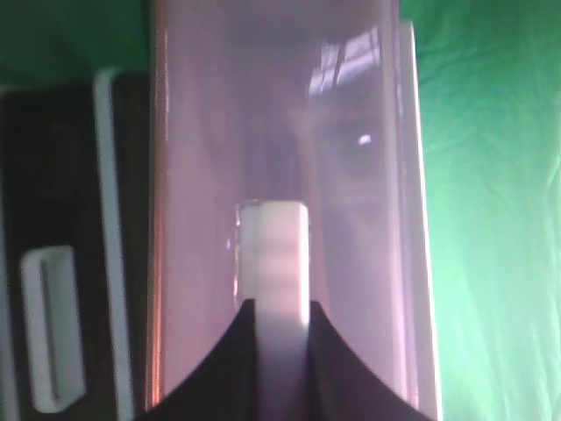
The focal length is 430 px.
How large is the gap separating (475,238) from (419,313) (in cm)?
23.5

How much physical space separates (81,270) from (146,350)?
0.223 ft

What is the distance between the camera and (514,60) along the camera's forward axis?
1.379 feet

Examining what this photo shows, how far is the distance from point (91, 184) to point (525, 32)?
0.411 m

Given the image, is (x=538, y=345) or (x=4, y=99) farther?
(x=538, y=345)

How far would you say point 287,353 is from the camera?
0.094 m

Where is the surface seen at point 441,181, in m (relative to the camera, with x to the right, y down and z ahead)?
(0.163, -0.013, 0.442)

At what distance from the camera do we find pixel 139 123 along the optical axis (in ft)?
0.898

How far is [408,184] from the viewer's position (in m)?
0.234

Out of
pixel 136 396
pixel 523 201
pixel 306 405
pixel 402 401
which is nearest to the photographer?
pixel 402 401

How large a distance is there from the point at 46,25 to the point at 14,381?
286mm

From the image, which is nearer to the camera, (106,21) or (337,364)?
(337,364)

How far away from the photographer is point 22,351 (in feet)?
0.947

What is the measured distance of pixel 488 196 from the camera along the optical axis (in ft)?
1.410

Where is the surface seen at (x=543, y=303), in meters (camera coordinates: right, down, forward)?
(0.251, 0.104, 0.418)

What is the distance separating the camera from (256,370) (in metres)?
0.086

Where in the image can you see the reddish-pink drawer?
(351, 175)

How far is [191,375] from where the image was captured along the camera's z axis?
0.076m
